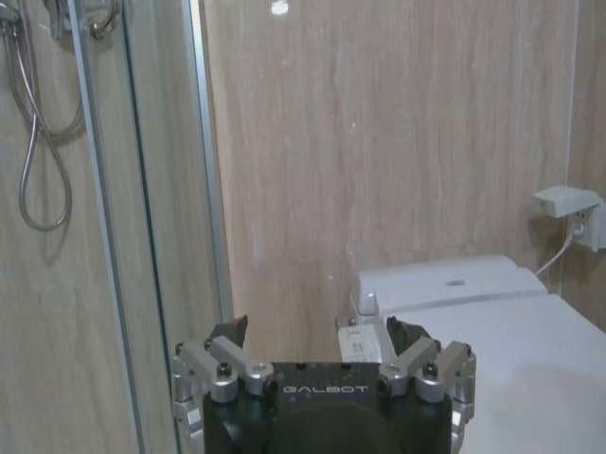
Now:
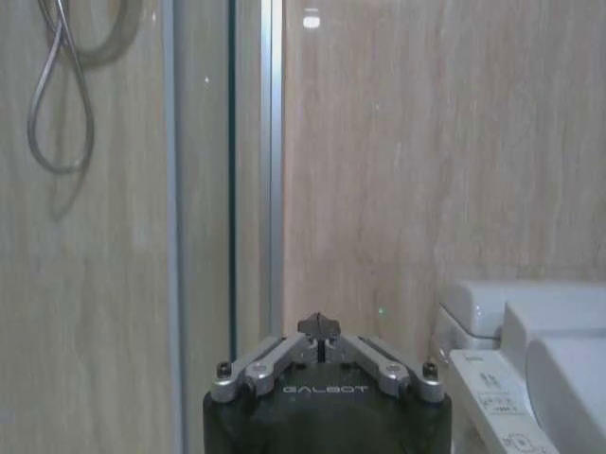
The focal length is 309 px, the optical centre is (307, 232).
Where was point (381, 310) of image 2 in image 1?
[308, 300]
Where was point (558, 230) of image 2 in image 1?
[441, 219]
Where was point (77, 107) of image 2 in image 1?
[55, 175]
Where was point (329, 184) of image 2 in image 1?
[259, 208]
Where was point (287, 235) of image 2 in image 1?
[230, 251]
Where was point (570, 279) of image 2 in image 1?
[454, 256]
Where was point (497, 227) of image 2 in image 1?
[393, 223]
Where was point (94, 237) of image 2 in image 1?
[80, 274]
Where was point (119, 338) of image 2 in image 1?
[109, 347]
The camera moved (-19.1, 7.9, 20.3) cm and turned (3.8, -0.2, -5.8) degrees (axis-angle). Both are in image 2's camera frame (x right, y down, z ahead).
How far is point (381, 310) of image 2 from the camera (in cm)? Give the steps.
Same point in image 1: (308, 300)
Lens distortion: small, but non-square pixels can throw off triangulation
Estimated depth ~ 74.3 cm
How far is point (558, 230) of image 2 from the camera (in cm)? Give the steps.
Same point in image 1: (441, 219)
Lens distortion: small
Without the rotation = (441, 219) rotated by (-3.8, 0.2, 5.8) degrees = (442, 253)
Disparity in x = 442 - 558 = -116 px
Pixels from centre = 442 - 307 = 135 px
Depth = (focal length * move right - pixels from centre * move ahead) / disparity = (309 * (-19.1) - 135 * 20.3) / (-116) = (-5901.9 - 2740.5) / (-116) = -8642.4 / (-116) = 74.5 cm
